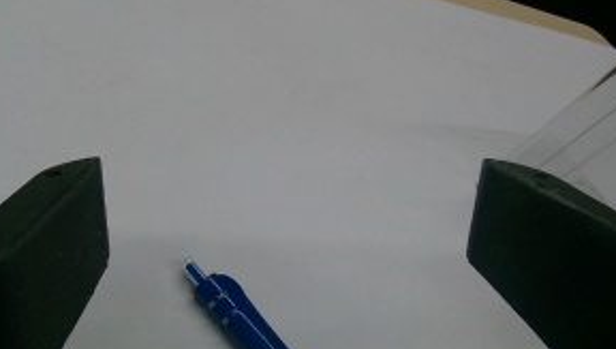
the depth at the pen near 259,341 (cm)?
17.2 cm.
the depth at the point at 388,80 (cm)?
34.2 cm.
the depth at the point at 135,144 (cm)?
20.9 cm.
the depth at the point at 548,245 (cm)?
8.8 cm.
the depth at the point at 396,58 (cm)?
36.6 cm.
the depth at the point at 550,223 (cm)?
8.8 cm.
